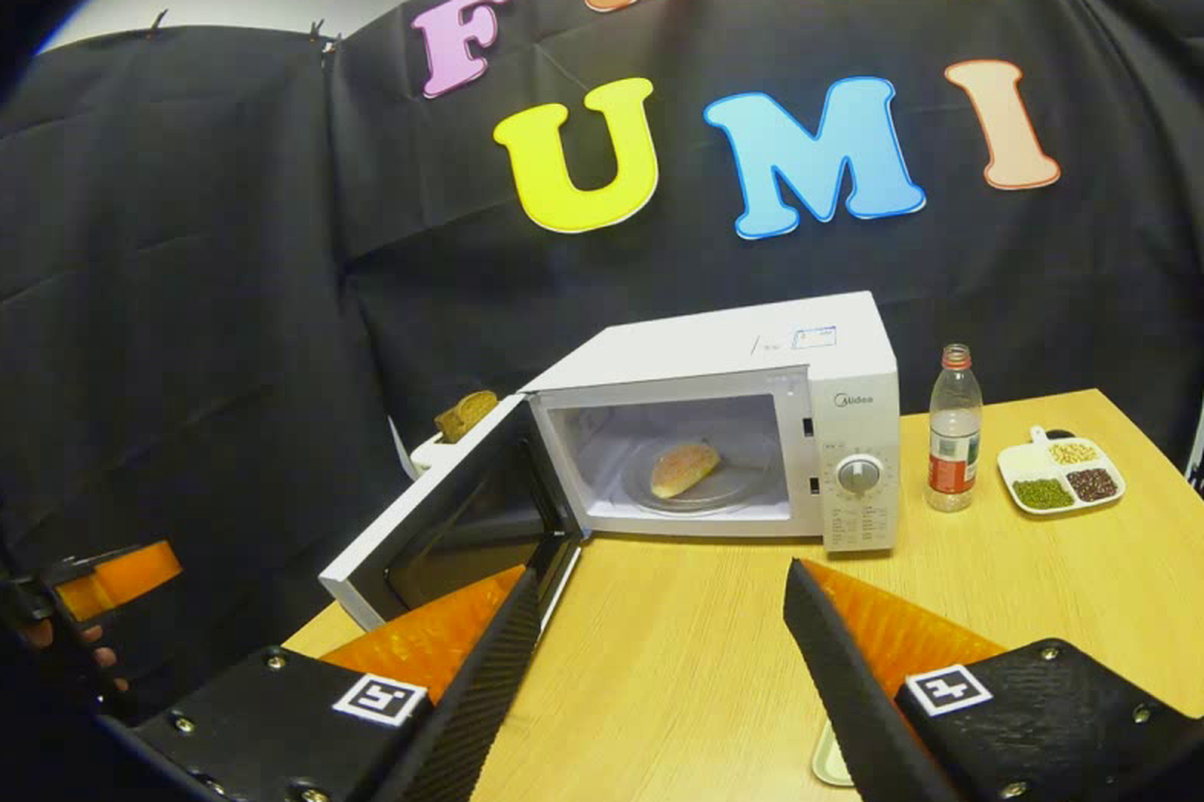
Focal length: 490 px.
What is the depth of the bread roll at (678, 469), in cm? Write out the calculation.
Real size ≈ 10.3 cm
Edge pixels: (650, 489), (713, 447)
Size in pixels = √((713 − 650)² + (489 − 447)²) = 76 px
Depth = focal length × real size ÷ size in pixels = 490 × 10.3 ÷ 76 = 66.4 cm
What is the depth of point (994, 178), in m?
0.58
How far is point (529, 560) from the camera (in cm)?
49.7
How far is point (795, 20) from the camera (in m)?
0.58
